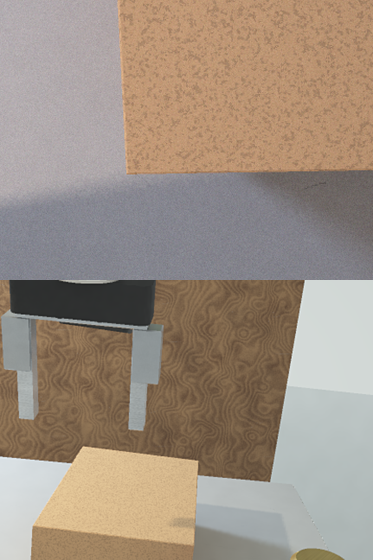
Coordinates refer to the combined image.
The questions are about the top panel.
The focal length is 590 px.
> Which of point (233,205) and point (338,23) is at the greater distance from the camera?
Point (233,205)
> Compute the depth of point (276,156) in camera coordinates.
About 19.3 centimetres
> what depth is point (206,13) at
About 18.5 centimetres
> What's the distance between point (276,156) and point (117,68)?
About 12.1 centimetres
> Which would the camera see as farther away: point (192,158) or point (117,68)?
Point (117,68)
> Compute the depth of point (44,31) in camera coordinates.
About 28.8 centimetres
